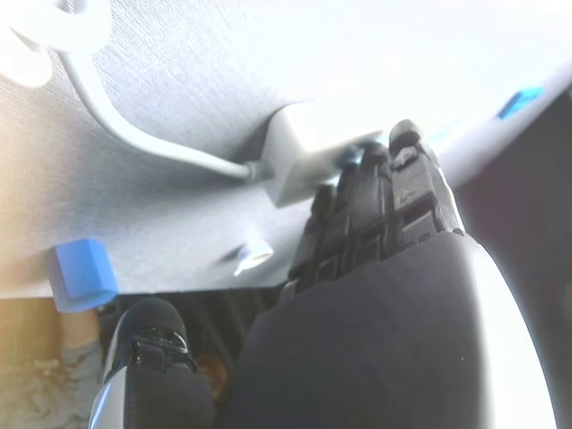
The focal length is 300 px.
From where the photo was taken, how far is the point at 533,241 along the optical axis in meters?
0.600

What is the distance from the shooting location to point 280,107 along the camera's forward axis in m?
0.163

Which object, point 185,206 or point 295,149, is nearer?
point 295,149

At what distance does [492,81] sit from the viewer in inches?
10.48

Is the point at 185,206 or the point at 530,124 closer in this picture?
the point at 185,206

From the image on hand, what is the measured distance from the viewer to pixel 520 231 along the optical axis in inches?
24.69

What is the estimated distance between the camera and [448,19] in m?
0.160

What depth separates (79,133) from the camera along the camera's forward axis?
123 millimetres

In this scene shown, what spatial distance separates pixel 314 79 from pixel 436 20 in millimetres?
73

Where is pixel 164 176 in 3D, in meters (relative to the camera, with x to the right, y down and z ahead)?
(-0.067, -0.021, 0.171)

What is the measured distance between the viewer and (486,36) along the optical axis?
0.194 m

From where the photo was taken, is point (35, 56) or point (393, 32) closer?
point (35, 56)

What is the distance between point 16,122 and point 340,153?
0.442 feet

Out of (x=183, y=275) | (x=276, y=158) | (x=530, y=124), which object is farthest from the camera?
(x=530, y=124)

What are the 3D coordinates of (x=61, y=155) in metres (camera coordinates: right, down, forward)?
(-0.091, -0.024, 0.128)

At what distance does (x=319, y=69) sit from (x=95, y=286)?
0.566ft

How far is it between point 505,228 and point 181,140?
76.7cm

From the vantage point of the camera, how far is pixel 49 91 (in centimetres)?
10.4

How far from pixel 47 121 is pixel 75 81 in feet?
0.085

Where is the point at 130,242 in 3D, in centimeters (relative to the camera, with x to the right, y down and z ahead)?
(-11.0, 2.0, 21.8)

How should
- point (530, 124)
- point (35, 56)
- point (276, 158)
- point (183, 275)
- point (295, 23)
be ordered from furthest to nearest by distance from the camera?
1. point (530, 124)
2. point (183, 275)
3. point (276, 158)
4. point (295, 23)
5. point (35, 56)

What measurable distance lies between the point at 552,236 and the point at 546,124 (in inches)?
8.87

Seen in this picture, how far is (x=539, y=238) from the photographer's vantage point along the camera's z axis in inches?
23.16
